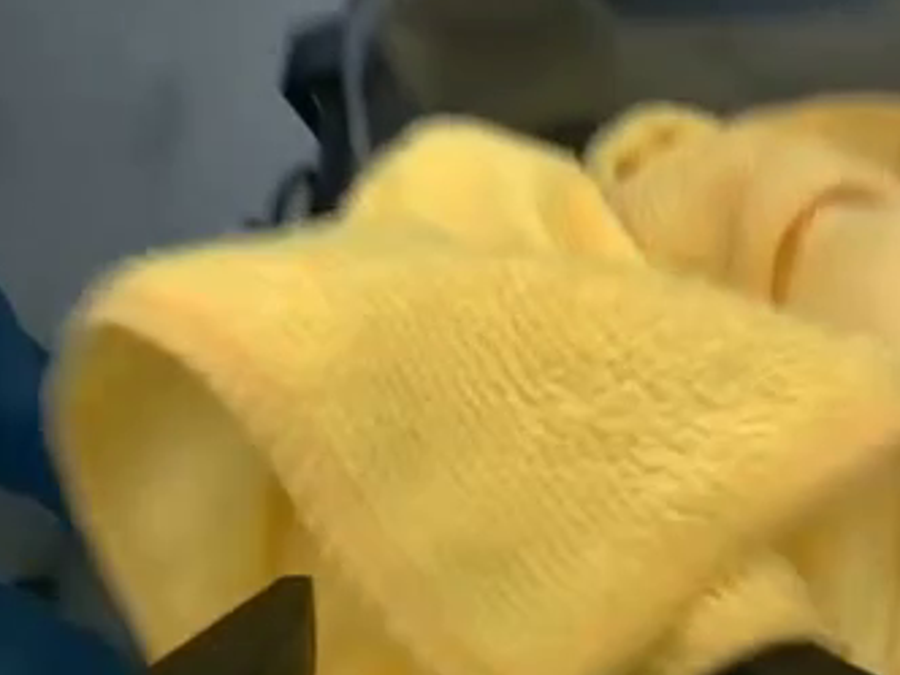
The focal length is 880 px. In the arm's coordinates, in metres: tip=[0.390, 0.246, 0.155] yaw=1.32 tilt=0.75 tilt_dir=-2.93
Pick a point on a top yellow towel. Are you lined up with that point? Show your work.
Top yellow towel: pixel (435, 375)
Where the gripper would land if lowered vertically: (495, 611)
Offset right in the image ≈ -0.001 m
Offset up in the image ≈ 0.024 m
Image right, in the arm's axes = (cos(yaw), sin(yaw)) = (cos(1.32), sin(1.32)) = (0.248, 0.969)
Image up, in the arm's axes = (-sin(yaw), cos(yaw)) = (-0.969, 0.248)
Move = offset right * image right + offset up * image up = -0.001 * (0.248, 0.969) + 0.024 * (-0.969, 0.248) = (-0.024, 0.005) m
Goal = tip + move = (0.390, 0.246) + (-0.024, 0.005) = (0.366, 0.251) m
Distance to move = sqrt((-0.024)^2 + 0.005^2) = 0.025 m
Lined up (within 0.02 m)? 0.025 >= 0.02, so no
